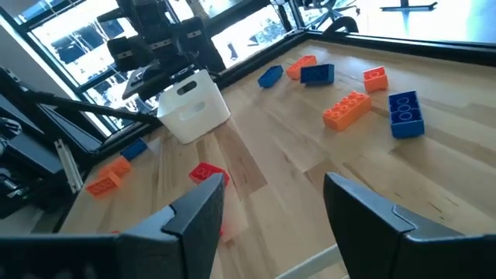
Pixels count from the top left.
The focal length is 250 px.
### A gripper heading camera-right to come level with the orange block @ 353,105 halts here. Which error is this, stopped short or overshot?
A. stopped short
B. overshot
A.

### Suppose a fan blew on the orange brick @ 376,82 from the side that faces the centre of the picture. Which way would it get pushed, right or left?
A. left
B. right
B.

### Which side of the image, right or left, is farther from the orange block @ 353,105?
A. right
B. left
B.

